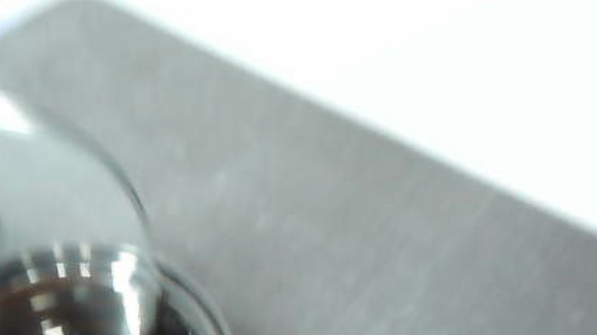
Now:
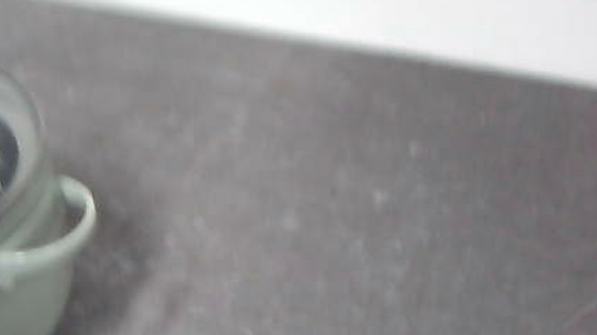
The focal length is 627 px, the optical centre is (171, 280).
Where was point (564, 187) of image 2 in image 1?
out of view
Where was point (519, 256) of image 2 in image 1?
out of view
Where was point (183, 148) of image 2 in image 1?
[354, 319]
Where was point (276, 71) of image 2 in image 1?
[469, 236]
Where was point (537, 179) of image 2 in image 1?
out of view
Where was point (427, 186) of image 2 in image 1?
out of view
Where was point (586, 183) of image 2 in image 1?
out of view
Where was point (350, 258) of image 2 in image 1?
out of view
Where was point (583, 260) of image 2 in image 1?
out of view
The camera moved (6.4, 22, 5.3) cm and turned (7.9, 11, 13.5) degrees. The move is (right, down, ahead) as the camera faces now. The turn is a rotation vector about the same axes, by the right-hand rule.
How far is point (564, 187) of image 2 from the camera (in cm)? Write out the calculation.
Match in image 1: out of view, so can't triangulate
Estimated depth ≈ 54.1 cm
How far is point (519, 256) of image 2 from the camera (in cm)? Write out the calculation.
Match in image 1: out of view, so can't triangulate
Estimated depth ≈ 48.3 cm
